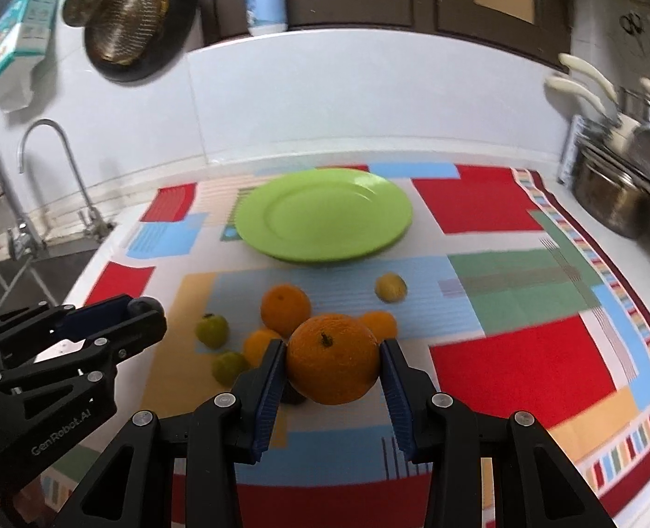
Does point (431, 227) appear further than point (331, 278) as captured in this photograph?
Yes

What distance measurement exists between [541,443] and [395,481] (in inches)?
5.16

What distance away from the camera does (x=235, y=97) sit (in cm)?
38.2

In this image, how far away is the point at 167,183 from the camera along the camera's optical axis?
1.483ft

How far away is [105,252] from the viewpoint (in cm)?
35.4

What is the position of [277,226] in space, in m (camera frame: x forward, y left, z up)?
(0.348, 0.058, 0.046)

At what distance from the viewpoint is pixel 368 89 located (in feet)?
1.26

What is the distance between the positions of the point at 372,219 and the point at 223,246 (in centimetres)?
18.5

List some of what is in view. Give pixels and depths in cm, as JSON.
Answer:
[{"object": "empty green plate", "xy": [324, 215], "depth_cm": 36.1}]

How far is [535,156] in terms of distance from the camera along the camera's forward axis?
43.8 centimetres

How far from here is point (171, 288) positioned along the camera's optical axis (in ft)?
0.94

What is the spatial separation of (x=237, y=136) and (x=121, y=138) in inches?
9.29

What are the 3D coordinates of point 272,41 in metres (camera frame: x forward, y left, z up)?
(0.325, 0.081, 0.331)

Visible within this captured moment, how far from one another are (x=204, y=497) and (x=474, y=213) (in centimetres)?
41.3

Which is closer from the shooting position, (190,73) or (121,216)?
(190,73)

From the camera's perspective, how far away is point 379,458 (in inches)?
6.01

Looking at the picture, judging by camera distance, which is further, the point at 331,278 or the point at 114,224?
the point at 114,224

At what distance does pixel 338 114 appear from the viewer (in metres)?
0.41
